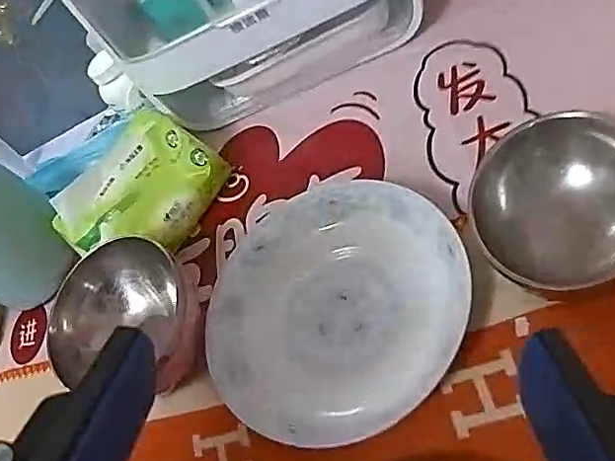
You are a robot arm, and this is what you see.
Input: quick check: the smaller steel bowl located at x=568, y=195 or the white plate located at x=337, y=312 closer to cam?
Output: smaller steel bowl
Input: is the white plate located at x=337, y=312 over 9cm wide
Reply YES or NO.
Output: YES
